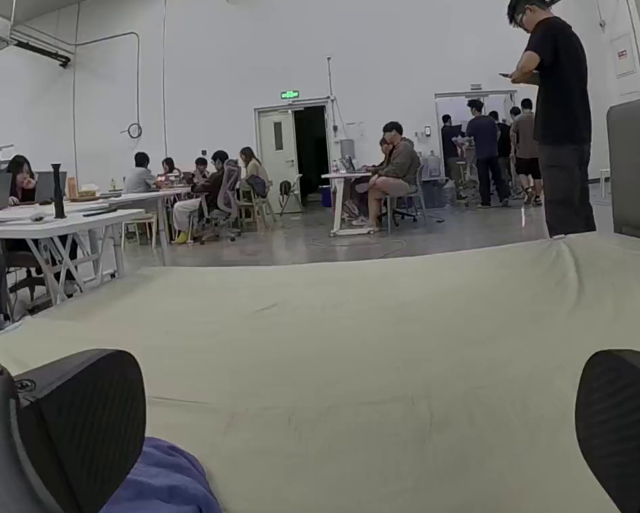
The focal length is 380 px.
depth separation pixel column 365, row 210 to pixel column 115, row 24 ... 5.9 ft
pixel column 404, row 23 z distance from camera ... 20.6 ft
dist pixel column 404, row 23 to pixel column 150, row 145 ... 18.8 ft
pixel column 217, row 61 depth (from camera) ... 22.3 ft
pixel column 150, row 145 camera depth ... 23.9 ft
